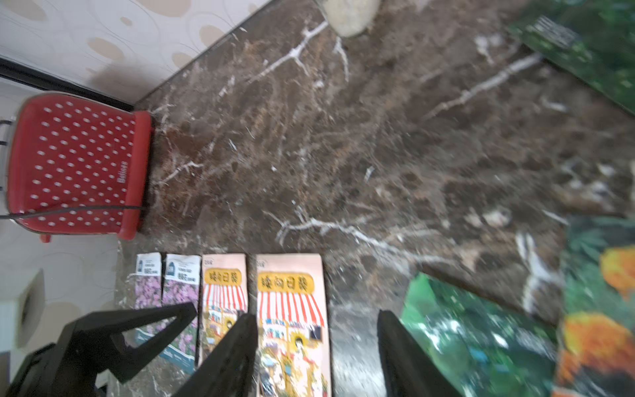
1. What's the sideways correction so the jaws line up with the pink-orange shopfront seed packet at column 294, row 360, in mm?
About 26 millimetres left, I think.
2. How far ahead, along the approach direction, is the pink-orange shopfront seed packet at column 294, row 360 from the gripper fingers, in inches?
Approx. 3.4 inches.
